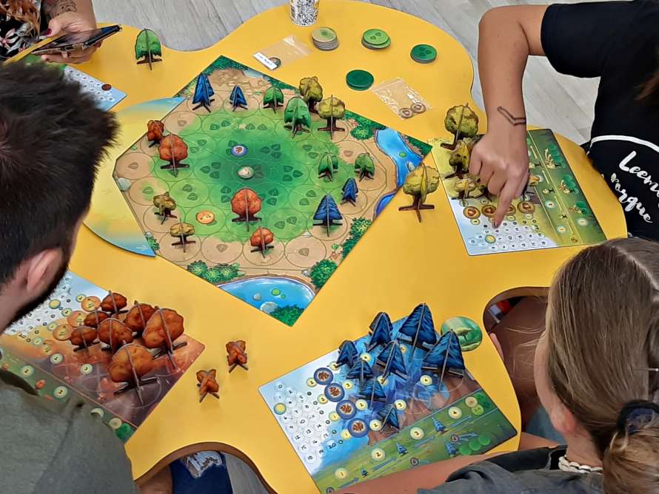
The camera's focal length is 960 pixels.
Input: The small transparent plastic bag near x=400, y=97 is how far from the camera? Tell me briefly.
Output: Depth: 1.40 metres.
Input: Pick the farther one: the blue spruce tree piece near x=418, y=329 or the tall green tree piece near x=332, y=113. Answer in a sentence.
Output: The tall green tree piece sits farther back.
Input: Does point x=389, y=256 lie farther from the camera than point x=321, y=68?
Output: no
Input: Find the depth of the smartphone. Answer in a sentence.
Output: It's roughly 1.38 metres from the lens.
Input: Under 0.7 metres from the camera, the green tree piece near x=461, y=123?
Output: no
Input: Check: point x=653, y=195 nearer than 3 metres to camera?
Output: yes
